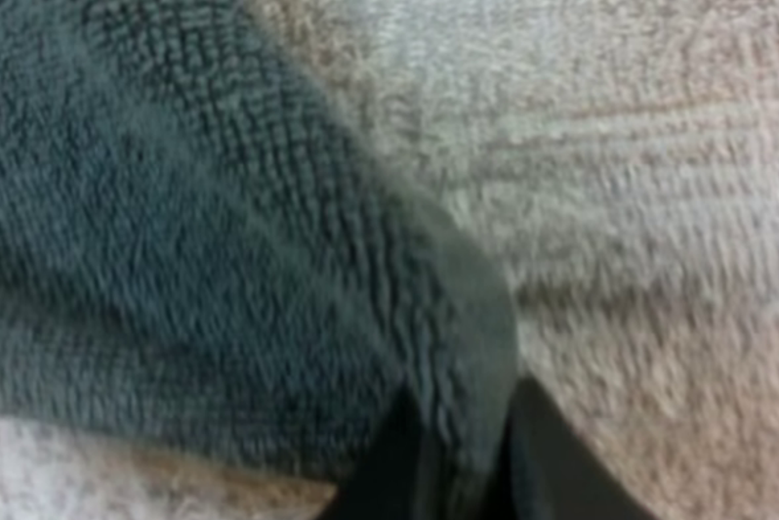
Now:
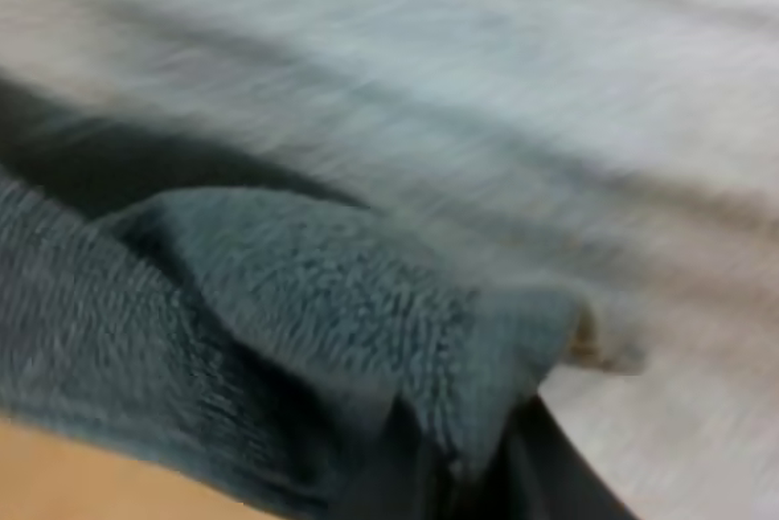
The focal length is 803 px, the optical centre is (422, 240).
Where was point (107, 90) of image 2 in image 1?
out of view
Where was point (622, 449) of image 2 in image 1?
out of view
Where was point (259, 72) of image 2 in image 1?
out of view
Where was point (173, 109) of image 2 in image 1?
out of view
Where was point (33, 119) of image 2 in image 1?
out of view
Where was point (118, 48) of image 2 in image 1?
out of view
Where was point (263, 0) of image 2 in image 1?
out of view
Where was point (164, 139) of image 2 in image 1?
out of view
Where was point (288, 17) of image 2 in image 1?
out of view
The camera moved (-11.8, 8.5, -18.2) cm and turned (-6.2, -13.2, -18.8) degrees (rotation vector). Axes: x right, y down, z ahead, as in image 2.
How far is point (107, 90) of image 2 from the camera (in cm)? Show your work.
In image 1: out of view, so can't triangulate
Depth by eye ≈ 42.2 cm
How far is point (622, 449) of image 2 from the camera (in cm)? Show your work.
In image 1: out of view, so can't triangulate
Depth by eye ≈ 35.2 cm
